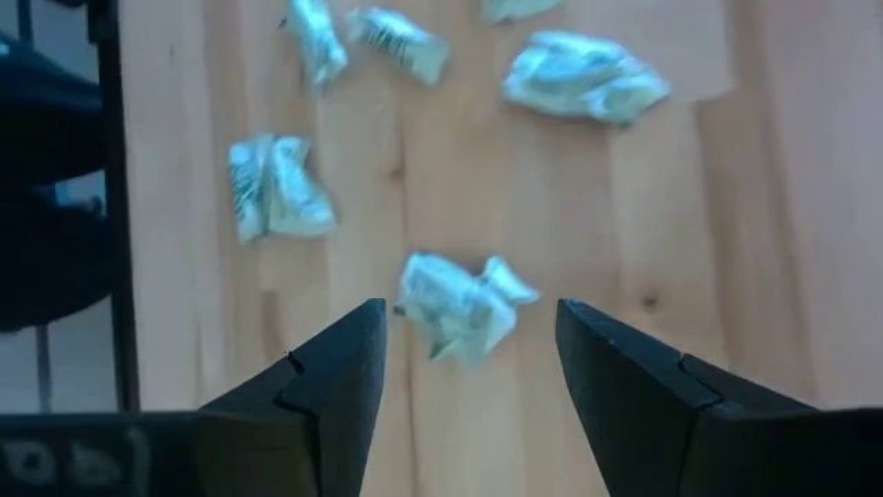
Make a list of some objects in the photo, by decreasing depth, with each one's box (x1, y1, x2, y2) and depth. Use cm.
- crumpled paper wrapper: [229, 134, 337, 244]; 21.6 cm
- crumpled paper wrapper: [283, 0, 348, 88]; 21.1 cm
- crumpled paper wrapper: [348, 7, 451, 86]; 19.0 cm
- crumpled paper wrapper: [395, 253, 541, 366]; 18.2 cm
- crumpled paper wrapper: [502, 32, 671, 126]; 17.3 cm

